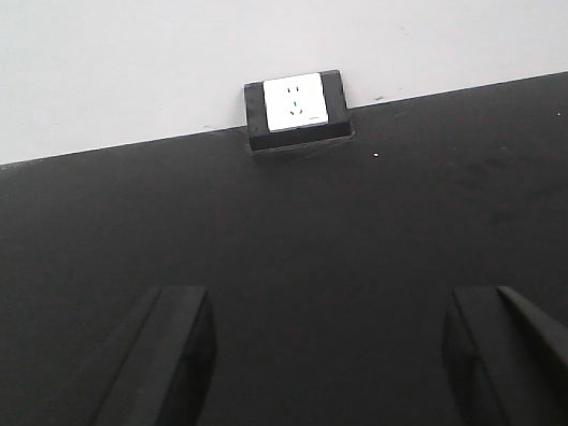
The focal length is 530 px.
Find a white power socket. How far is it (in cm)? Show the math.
Position in the image: (296, 103)
Edge pixels: (266, 106), (323, 97)
Apparent size = √((323 − 266)² + (106 − 97)²) = 58 px
Real size ≈ 8.4 cm
Distance = focal length × real size / apparent size = 530 × 8.4 / 58 = 76.8 cm
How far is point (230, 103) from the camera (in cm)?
81.2
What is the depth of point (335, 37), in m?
0.771
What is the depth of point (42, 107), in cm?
78.3
